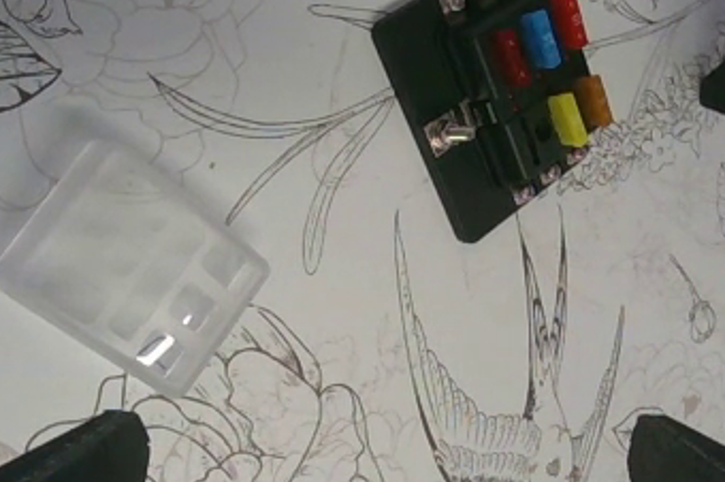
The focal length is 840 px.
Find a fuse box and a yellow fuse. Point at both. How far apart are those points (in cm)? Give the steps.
Fuse box: at (502, 97), depth ≈ 28.4 cm
Yellow fuse: at (561, 107), depth ≈ 29.0 cm
Difference across the image ≈ 2.2 cm
Depth difference = 29.0 − 28.4 = 0.6 cm
Straight-line distance = √(difference across the image² + depth difference²) = √(2.2² + 0.6²) = 2.3 cm
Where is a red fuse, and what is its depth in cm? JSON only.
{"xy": [568, 22], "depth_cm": 28.3}
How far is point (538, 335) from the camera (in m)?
0.343
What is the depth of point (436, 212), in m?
0.302
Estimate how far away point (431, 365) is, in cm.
31.4
